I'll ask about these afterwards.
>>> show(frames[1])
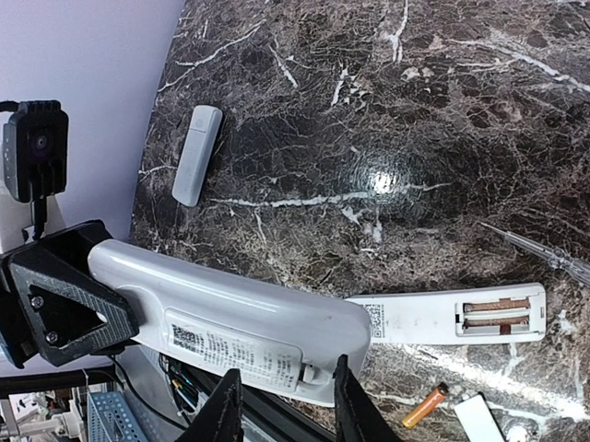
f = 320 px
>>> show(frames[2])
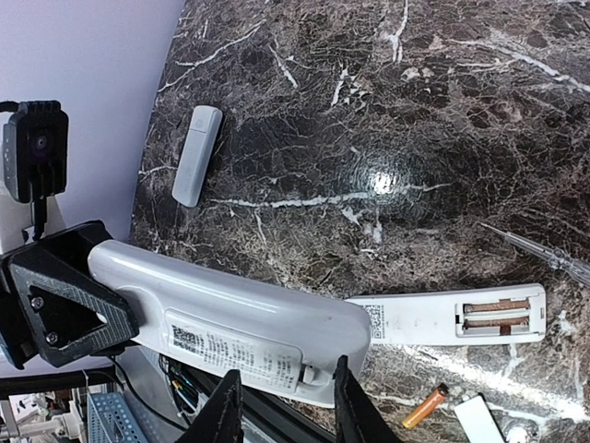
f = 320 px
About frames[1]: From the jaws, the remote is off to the left as seen in the photo.
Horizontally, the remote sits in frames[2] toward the left.
